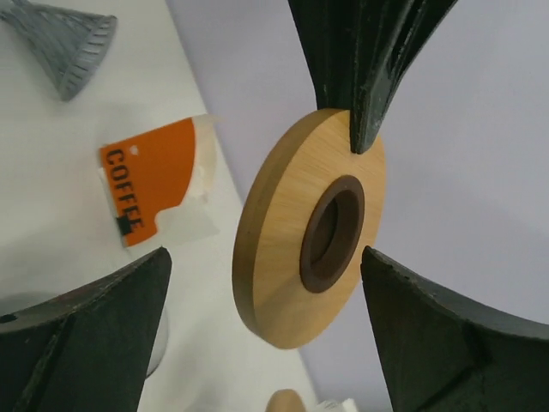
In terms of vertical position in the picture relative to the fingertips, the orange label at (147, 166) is further up.
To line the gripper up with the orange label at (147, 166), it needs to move 0.14 m to the left.
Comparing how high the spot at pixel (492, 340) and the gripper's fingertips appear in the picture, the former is lower.
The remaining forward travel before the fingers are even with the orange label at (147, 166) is 0.21 m.
